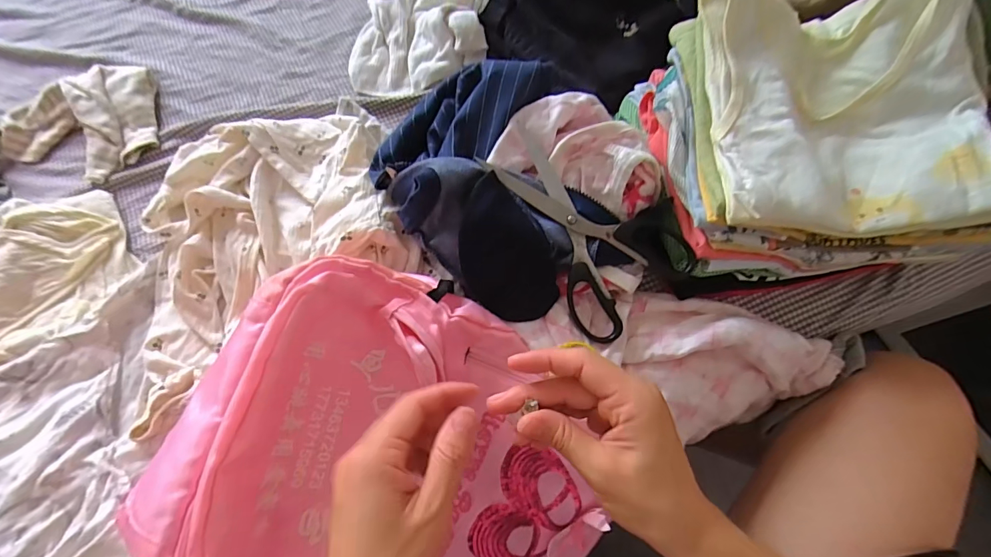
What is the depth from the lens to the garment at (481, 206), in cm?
40.0
